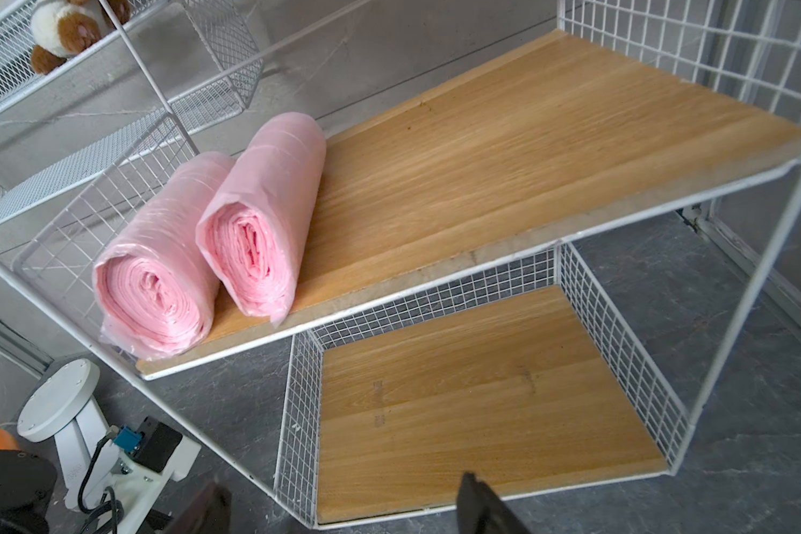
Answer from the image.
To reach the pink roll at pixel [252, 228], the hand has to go left.
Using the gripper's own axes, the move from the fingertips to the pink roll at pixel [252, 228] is 0.044 m to the left, 0.040 m up and 0.091 m forward.
